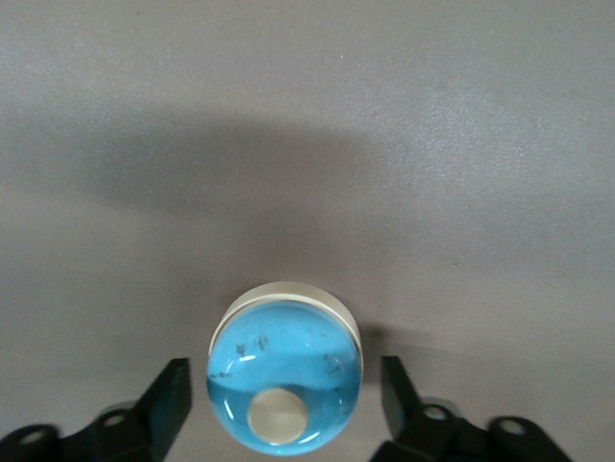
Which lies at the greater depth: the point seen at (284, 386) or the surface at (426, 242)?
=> the surface at (426, 242)
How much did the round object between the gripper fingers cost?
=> The photo doesn't show its price, so I can't tell.
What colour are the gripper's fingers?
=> Black
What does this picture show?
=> A rounded object with a light rim and a pale round spot sits on a plain grey surface between two black gripper fingers.
